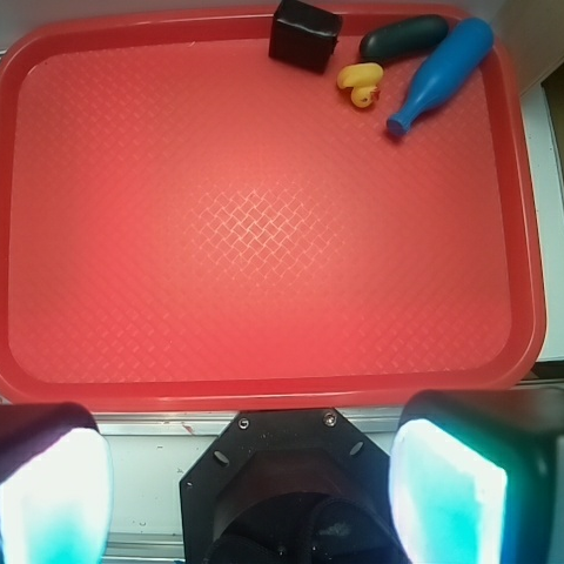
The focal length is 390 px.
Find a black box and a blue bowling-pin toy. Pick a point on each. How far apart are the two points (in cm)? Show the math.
Black box: at (303, 31), depth ≈ 27.3 cm
Blue bowling-pin toy: at (444, 73), depth ≈ 27.3 cm
Offset in the image plane ≈ 10.9 cm
Depth offset = 27.3 - 27.3 = 0.0 cm
Total distance = √(offset in the image plane² + depth offset²) = √(10.9² + 0.0²) = 10.9 cm
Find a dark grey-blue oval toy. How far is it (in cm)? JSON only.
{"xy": [404, 35], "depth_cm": 28.3}
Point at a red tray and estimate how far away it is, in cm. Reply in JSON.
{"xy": [0, 176], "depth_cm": 29.8}
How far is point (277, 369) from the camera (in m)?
0.29
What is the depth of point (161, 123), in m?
0.31
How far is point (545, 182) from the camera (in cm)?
30.0
